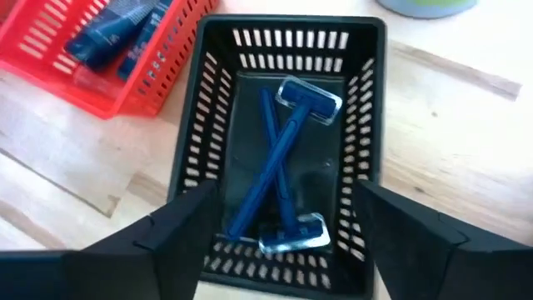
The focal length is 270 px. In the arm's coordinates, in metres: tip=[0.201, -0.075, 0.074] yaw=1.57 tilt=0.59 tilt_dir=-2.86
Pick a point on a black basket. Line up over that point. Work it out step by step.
Black basket: at (254, 48)
Where the gripper would land: (302, 198)
Gap right in the picture ≈ -0.029 m
Gap up in the picture ≈ 0.102 m
Picture right, in the arm's axes = (cos(yaw), sin(yaw)) = (cos(1.57), sin(1.57)) = (0.001, 1.000)
Picture up, in the arm's axes = (-sin(yaw), cos(yaw)) = (-1.000, 0.001)
Move = gap right · picture right + gap up · picture up = -0.029 · (0.001, 1.000) + 0.102 · (-1.000, 0.001) = (-0.102, -0.029) m
Goal = tip + move = (0.201, -0.075) + (-0.102, -0.029) = (0.099, -0.104) m
Length of the move = √((-0.102)² + (-0.029)²) = 0.106 m
Lined up before moving (within 0.02 m)? 0.106 ≥ 0.02, so no
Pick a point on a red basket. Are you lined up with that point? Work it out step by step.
Red basket: at (45, 22)
Where the gripper would land: (302, 198)
Gap right in the picture ≈ -0.186 m
Gap up in the picture ≈ 0.131 m
Picture right, in the arm's axes = (cos(yaw), sin(yaw)) = (cos(1.57), sin(1.57)) = (0.001, 1.000)
Picture up, in the arm's axes = (-sin(yaw), cos(yaw)) = (-1.000, 0.001)
Move = gap right · picture right + gap up · picture up = -0.186 · (0.001, 1.000) + 0.131 · (-1.000, 0.001) = (-0.131, -0.186) m
Goal = tip + move = (0.201, -0.075) + (-0.131, -0.186) = (0.070, -0.261) m
Length of the move = √((-0.131)² + (-0.186)²) = 0.228 m
Lined up (within 0.02 m)? 0.228 ≥ 0.02, so no
